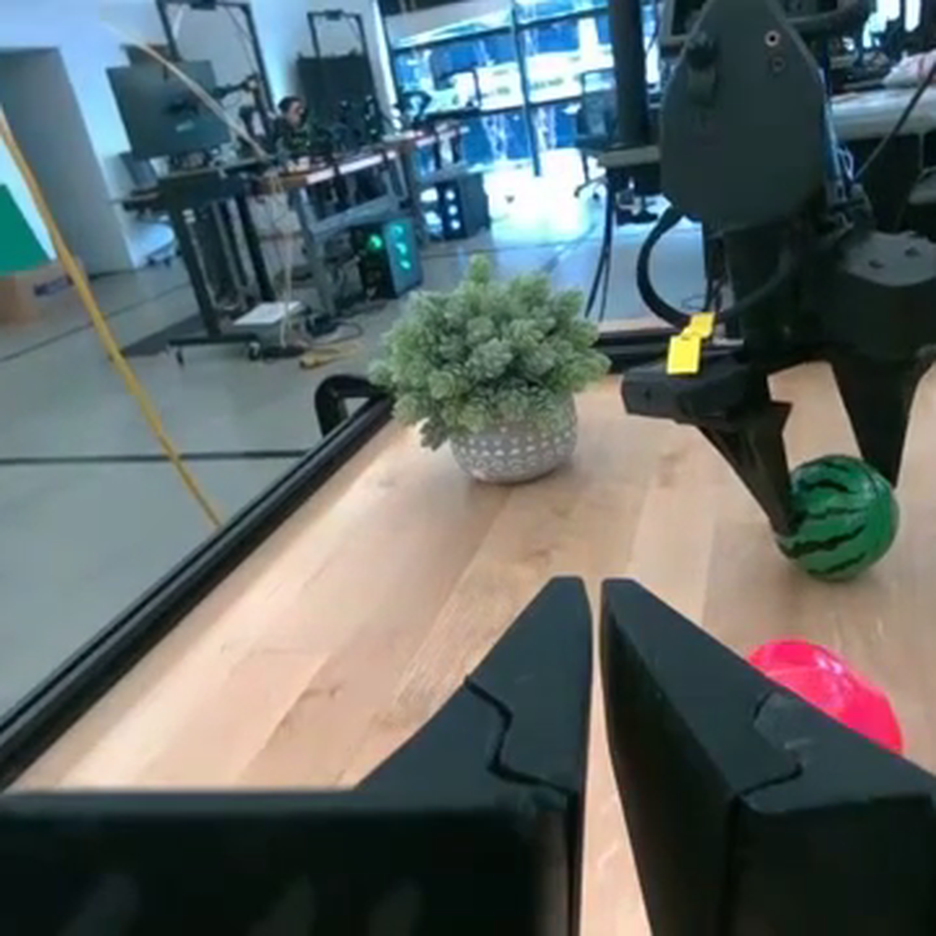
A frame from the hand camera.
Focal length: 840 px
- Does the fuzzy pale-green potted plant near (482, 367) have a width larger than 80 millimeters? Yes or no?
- Yes
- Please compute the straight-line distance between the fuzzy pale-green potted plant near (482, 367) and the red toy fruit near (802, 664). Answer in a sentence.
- The fuzzy pale-green potted plant near (482, 367) and the red toy fruit near (802, 664) are 285 millimeters apart.
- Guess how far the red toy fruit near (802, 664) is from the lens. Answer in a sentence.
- From the lens, the red toy fruit near (802, 664) is about 306 millimeters away.
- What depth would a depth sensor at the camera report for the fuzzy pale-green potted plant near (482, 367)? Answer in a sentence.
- The camera sees the fuzzy pale-green potted plant near (482, 367) at a depth of 523 millimeters.
